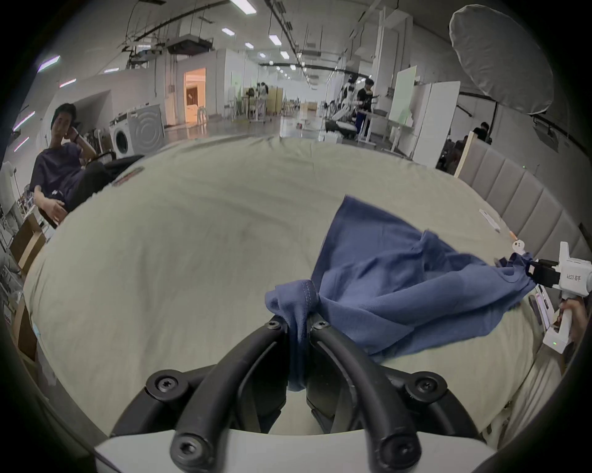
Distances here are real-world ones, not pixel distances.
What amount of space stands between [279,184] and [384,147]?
413.6 cm

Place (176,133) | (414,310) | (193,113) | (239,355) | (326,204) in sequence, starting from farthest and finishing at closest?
1. (193,113)
2. (176,133)
3. (326,204)
4. (414,310)
5. (239,355)

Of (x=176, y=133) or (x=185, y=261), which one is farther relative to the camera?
(x=176, y=133)

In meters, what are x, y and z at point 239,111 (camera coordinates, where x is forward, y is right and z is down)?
(5.029, -2.046, -4.502)

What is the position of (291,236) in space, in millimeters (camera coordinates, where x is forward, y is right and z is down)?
(270, -7, -1)

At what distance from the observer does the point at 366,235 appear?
0.923 feet

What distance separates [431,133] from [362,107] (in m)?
1.650

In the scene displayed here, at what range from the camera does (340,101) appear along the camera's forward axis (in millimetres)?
3094

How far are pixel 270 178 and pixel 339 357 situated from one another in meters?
0.419

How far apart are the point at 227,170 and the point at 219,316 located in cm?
40.5

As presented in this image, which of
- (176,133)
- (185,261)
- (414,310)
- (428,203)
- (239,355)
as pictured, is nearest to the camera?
(239,355)

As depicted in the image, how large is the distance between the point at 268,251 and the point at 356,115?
14.410 feet

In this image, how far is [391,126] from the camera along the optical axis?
366.2 cm

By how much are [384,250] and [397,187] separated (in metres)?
0.337

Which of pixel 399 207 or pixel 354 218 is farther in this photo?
pixel 399 207

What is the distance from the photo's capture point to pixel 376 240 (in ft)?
0.896

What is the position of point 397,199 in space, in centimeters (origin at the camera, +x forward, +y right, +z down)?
(42.2, 27.7, -10.5)

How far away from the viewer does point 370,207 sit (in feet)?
1.093

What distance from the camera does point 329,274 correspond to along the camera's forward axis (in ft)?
0.692

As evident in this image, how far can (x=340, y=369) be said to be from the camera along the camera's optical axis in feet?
0.183

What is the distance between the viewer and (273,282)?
0.682ft

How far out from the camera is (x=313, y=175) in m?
0.455
